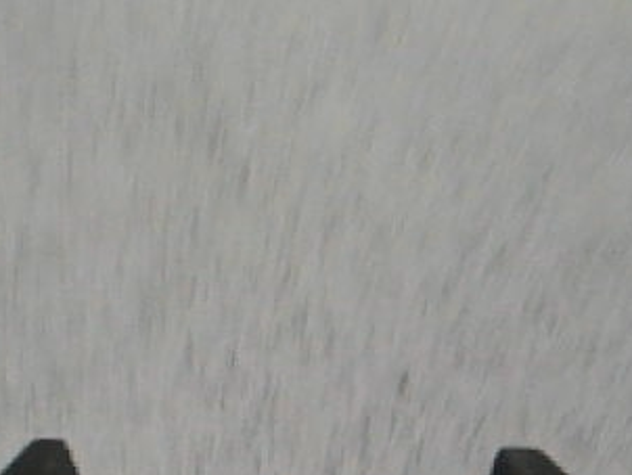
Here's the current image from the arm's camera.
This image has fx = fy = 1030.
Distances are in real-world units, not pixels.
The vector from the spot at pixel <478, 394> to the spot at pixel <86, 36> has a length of 150 millimetres.
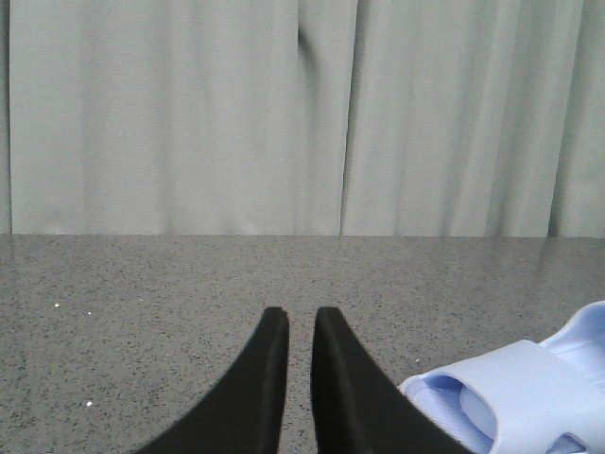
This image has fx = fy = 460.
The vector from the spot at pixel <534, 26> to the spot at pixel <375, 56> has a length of 285 millimetres.
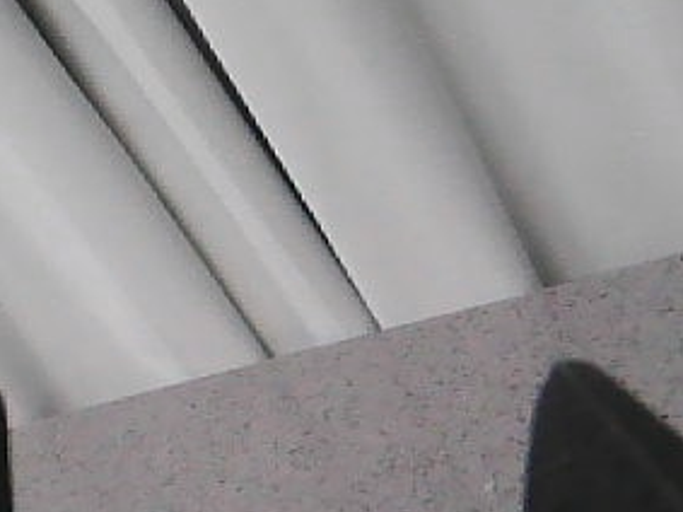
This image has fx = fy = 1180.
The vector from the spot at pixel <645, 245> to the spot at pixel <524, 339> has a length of 80 millimetres.
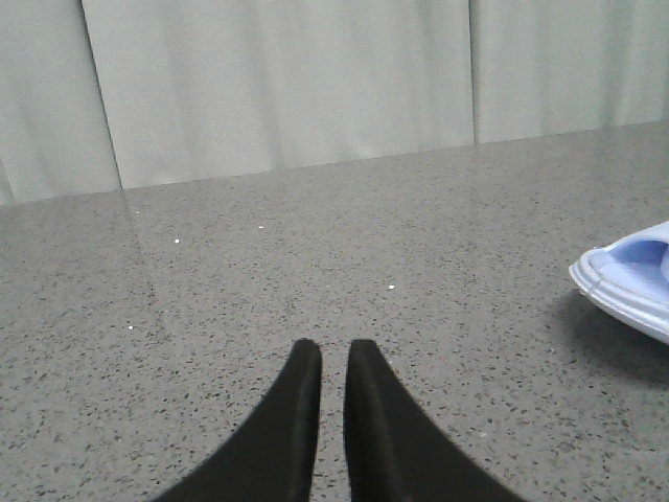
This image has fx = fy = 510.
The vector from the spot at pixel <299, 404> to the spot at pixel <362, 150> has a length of 594 millimetres.
